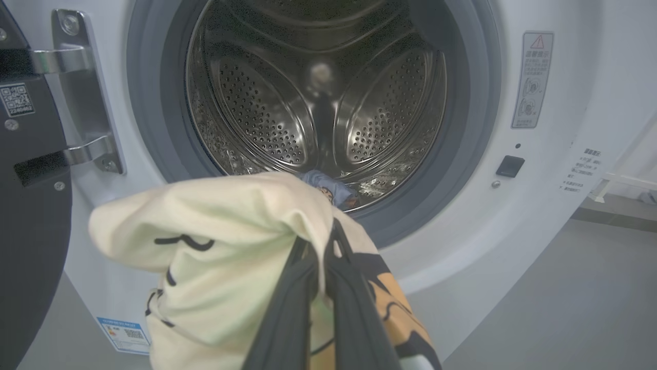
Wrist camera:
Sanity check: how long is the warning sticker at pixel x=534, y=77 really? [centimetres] 8.3
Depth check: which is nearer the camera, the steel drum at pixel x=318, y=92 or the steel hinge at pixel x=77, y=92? steel hinge
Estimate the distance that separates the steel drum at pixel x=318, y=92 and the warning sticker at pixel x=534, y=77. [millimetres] 351
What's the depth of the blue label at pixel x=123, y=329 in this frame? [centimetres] 37.2
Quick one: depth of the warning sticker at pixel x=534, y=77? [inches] 8.2
